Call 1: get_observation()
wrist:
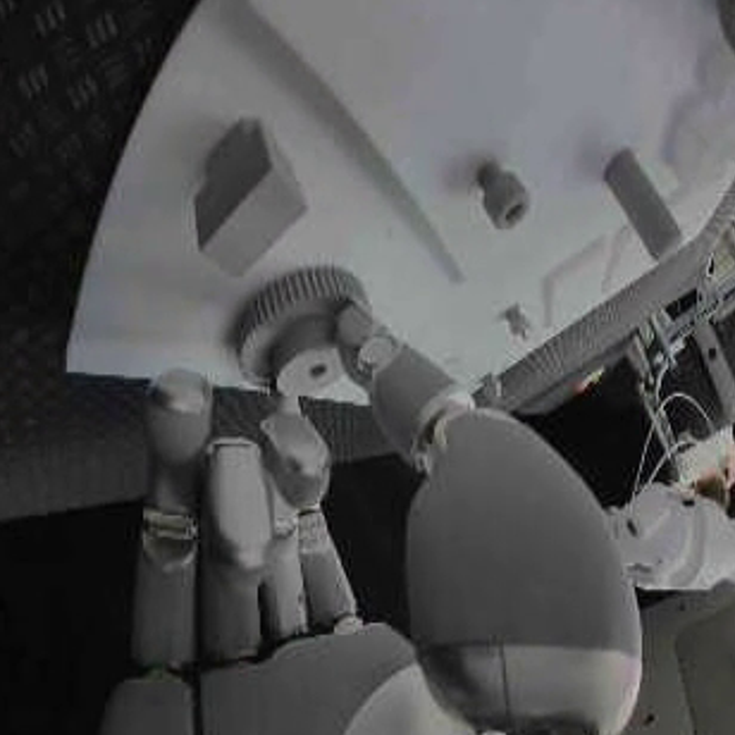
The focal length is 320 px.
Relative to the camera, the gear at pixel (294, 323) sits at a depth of 12.2 cm.
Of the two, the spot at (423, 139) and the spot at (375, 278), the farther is the spot at (375, 278).
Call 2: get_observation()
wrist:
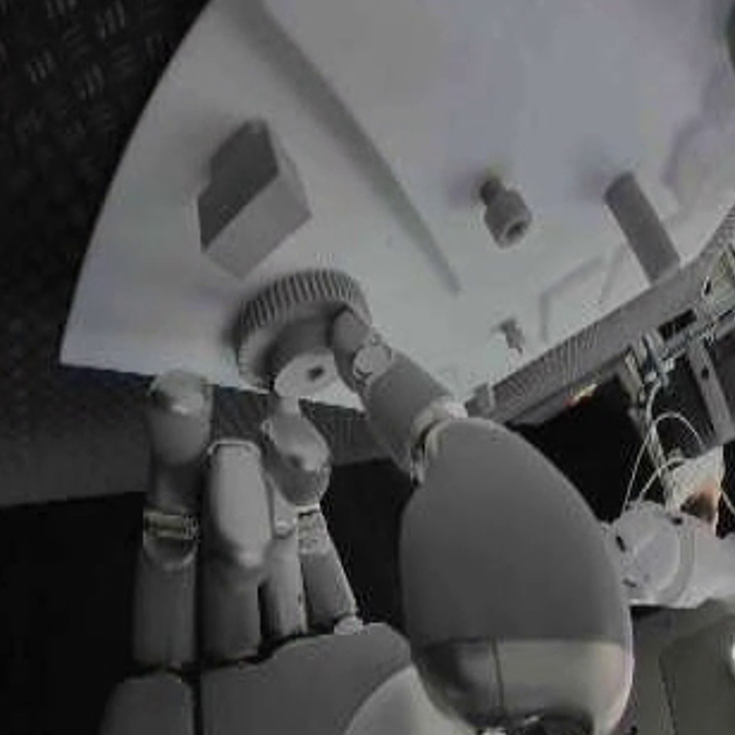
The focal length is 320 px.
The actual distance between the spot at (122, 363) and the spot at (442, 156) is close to 12.8 cm.
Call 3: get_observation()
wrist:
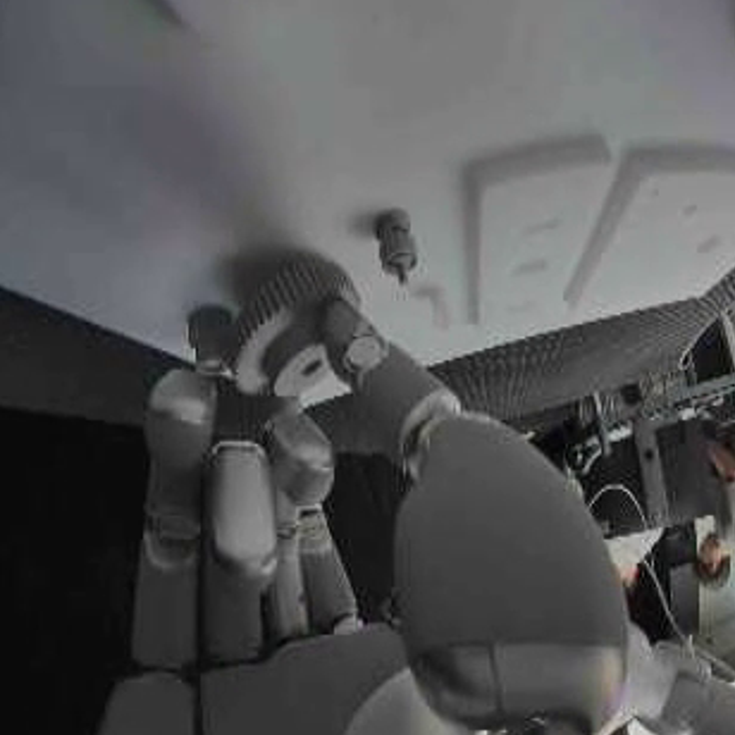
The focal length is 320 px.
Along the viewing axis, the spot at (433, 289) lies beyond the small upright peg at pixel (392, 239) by 5.3 cm.
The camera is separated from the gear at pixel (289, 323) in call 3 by 12.7 cm.
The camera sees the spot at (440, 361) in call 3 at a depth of 26.7 cm.
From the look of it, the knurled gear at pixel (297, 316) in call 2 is 11.9 cm from the camera.
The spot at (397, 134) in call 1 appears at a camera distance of 7.5 cm.
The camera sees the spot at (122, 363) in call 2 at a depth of 10.8 cm.
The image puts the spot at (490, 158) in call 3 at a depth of 9.7 cm.
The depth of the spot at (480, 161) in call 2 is 8.6 cm.
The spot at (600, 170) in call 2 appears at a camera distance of 10.1 cm.
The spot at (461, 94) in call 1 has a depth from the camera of 7.0 cm.
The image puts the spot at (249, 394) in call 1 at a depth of 18.0 cm.
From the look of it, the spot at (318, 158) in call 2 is 8.4 cm from the camera.
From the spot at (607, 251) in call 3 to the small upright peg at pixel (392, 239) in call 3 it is 11.8 cm.
